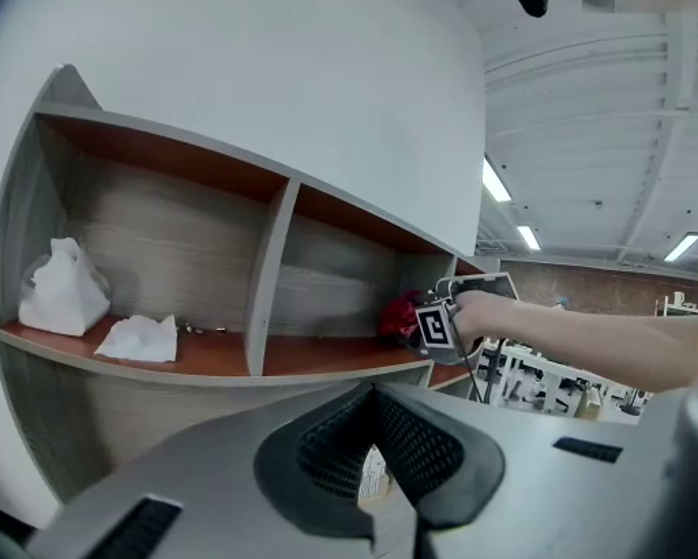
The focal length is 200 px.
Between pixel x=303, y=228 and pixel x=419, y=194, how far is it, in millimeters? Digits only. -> 305
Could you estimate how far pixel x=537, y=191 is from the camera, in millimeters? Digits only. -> 2110
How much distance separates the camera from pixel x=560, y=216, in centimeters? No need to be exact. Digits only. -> 235
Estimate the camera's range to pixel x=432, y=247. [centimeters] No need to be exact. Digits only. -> 35
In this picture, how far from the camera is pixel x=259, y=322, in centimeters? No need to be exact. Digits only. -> 20
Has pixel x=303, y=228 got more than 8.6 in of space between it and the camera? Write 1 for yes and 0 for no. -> 1
